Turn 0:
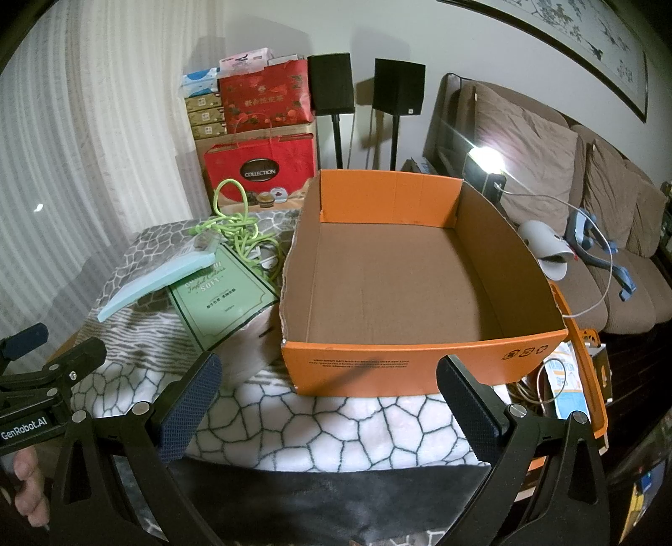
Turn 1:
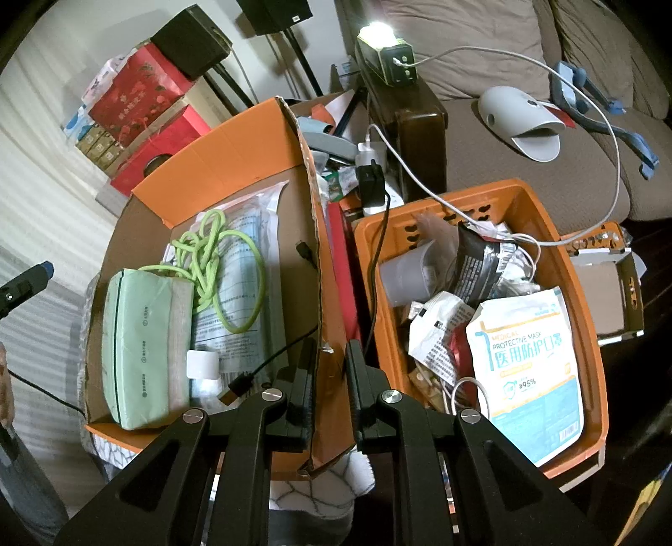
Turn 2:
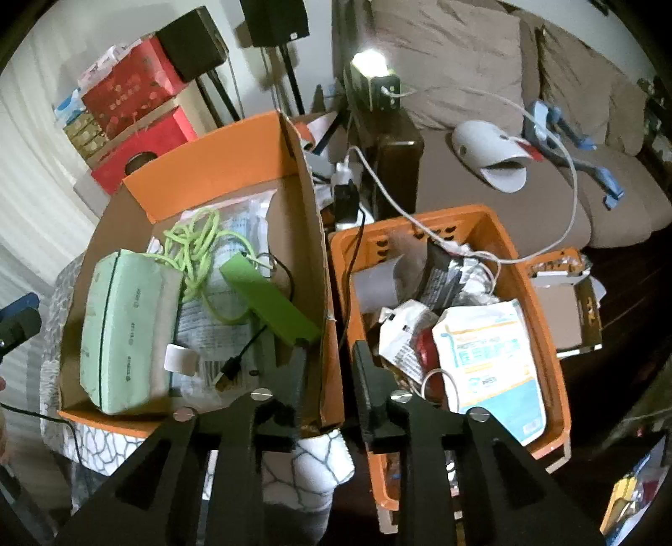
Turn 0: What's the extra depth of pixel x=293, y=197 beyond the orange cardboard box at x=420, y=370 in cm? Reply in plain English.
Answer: Estimated 60.0 centimeters.
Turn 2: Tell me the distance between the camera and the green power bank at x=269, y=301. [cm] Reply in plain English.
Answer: Estimated at 19.3 centimeters.
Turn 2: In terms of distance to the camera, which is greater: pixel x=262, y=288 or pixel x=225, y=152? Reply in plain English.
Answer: Pixel x=225, y=152 is deeper.
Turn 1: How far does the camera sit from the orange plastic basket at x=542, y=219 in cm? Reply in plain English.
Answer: 21.9 centimeters.
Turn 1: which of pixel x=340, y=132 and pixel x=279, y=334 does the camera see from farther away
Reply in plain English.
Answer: Pixel x=340, y=132 is further away.
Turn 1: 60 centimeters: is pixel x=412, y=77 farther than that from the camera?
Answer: No.
